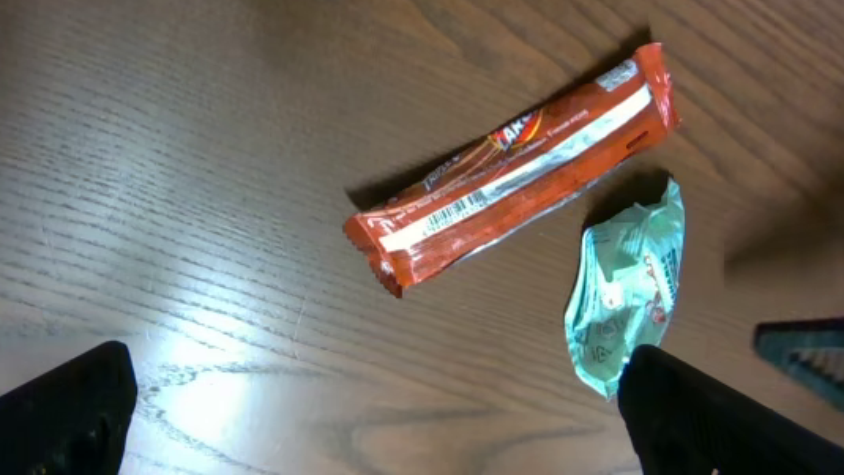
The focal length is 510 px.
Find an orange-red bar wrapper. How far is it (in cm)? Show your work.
Position in the image: (534, 164)
Edge pixels: (369, 258), (670, 85)
Size in the image = sqrt((670 - 369)**2 + (258 - 85)**2) = 347 px
Physical size ~ 17.1 cm
Distance = focal length * physical size / size in the image = 510 * 17.1 / 347 = 25.1 cm
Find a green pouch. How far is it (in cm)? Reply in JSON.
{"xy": [617, 316], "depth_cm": 28.0}
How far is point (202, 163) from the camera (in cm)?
23.2
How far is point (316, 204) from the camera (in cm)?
25.0
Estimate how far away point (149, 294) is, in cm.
24.6
